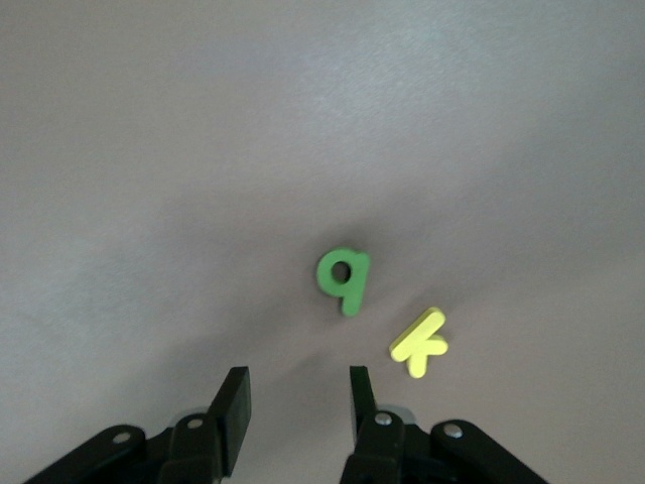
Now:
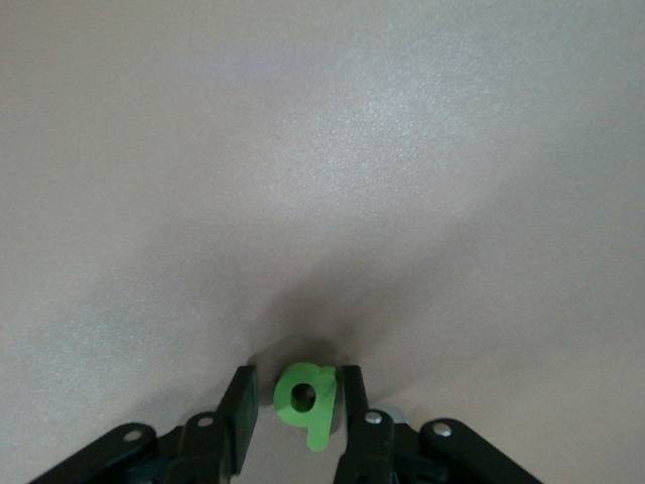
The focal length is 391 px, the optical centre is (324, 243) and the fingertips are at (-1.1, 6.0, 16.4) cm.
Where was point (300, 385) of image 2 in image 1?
[337, 263]
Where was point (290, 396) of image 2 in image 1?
[330, 272]
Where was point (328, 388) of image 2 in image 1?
[360, 266]
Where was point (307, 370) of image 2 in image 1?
[343, 254]
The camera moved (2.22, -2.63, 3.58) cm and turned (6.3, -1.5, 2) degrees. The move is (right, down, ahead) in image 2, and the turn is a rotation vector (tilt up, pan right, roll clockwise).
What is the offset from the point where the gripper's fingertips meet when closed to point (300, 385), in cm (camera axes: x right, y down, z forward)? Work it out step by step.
Match in image 1: (337, 263)
Lens distortion: small
Without the rotation = (337, 263) rotated by (-6.3, 1.5, -2) degrees = (349, 306)
Disparity in y = 306 - 385 = -79 px
Pixels from centre = 306 - 243 = 63 px
Depth = (focal length · move down - pixels from centre · move ahead) / disparity = (391 · (-2.63) - 63 · 3.58) / (-79) = (-1028.33 - 225.54) / (-79) = -1253.87 / (-79) = 15.9 cm
Right of the camera = (x - centre x) · depth / focal length = (300 - 324) · 15.9 / 391 = -1.0 cm
Down from the camera = (y - centre y) · depth / focal length = (385 - 243) · 15.9 / 391 = 5.8 cm
Offset = (right, down, depth) - fingertips = (-1.0, 5.8, 15.9) - (-1.1, 6.0, 16.4) = (0.1, -0.2, -0.5) cm
Would the fingertips close on that exact spot? yes
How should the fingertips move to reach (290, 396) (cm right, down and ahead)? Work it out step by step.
Match in image 1: (330, 272)
Lens distortion: small
Without the rotation = (330, 272) rotated by (-6.3, 1.5, -2) degrees = (342, 315)
Disparity in y = 315 - 396 = -81 px
Pixels from centre = 315 - 243 = 72 px
Depth = (focal length · move down - pixels from centre · move ahead) / disparity = (391 · (-2.63) - 72 · 3.58) / (-81) = (-1028.33 - 257.76) / (-81) = -1286.09 / (-81) = 15.9 cm
Right of the camera = (x - centre x) · depth / focal length = (290 - 324) · 15.9 / 391 = -1.4 cm
Down from the camera = (y - centre y) · depth / focal length = (396 - 243) · 15.9 / 391 = 6.2 cm
Offset = (right, down, depth) - fingertips = (-1.4, 6.2, 15.9) - (-1.1, 6.0, 16.4) = (-0.3, 0.2, -0.5) cm
Would the fingertips close on that exact spot? yes
